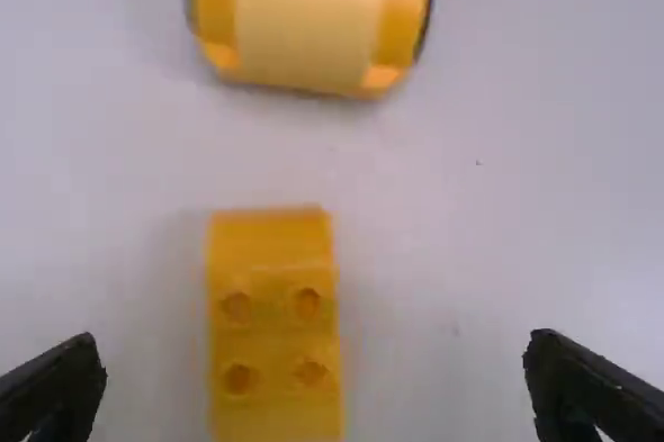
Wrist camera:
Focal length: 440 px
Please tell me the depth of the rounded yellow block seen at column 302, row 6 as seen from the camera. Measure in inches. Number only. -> 3.8
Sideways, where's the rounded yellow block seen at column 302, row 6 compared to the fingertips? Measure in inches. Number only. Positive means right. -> -0.1
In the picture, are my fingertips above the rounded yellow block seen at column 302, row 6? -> no
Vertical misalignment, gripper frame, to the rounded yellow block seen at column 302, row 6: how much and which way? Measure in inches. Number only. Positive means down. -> -2.7
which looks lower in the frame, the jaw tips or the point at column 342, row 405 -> the point at column 342, row 405
